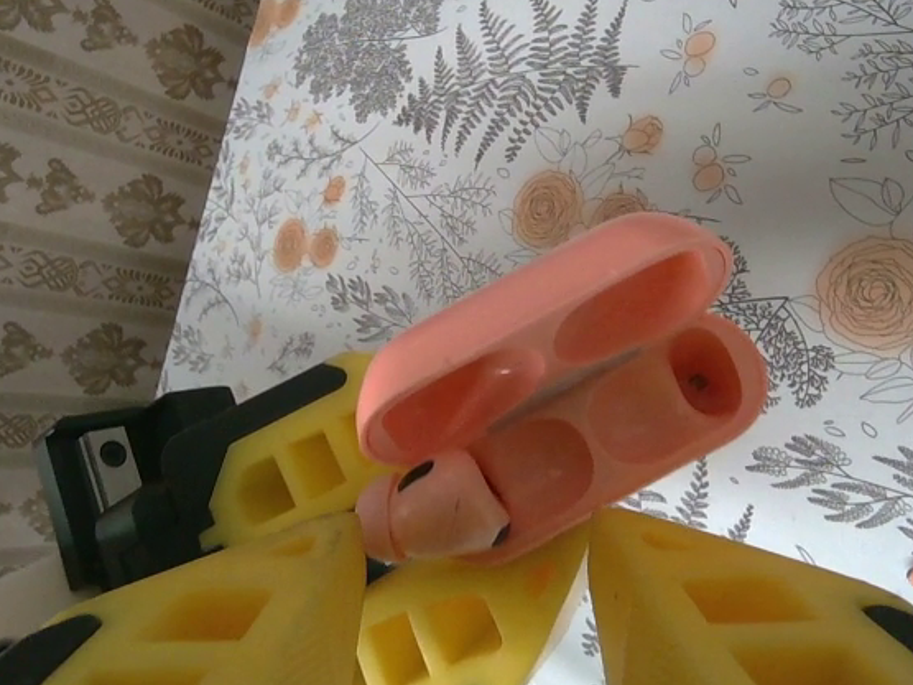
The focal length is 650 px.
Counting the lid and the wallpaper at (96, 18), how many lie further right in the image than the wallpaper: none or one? one
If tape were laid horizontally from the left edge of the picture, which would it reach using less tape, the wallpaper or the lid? the wallpaper
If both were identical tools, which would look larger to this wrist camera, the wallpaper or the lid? the lid
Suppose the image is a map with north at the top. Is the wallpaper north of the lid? yes
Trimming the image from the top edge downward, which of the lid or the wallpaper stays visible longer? the lid
